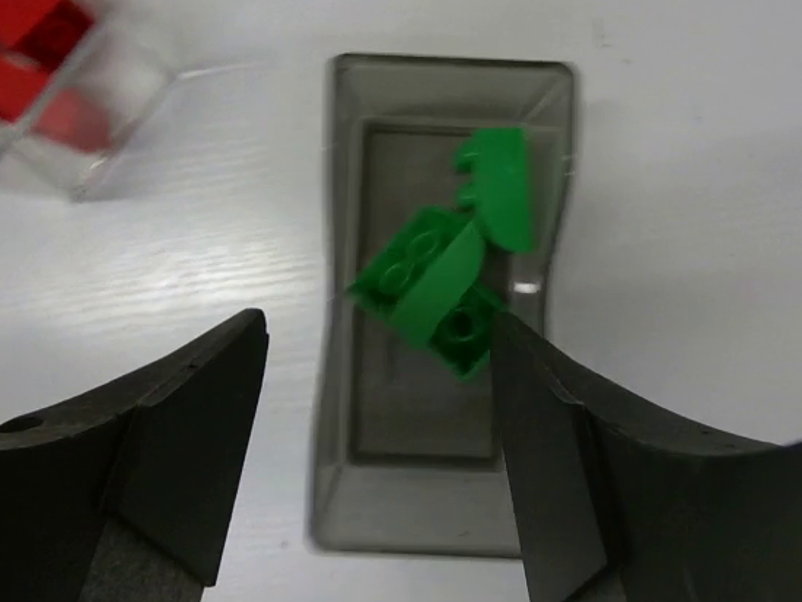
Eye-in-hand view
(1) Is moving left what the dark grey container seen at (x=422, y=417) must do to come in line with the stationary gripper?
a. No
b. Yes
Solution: b
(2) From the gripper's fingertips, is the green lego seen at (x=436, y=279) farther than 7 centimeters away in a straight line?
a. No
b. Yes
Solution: a
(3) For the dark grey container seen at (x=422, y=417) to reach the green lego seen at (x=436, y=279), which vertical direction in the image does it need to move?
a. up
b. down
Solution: a
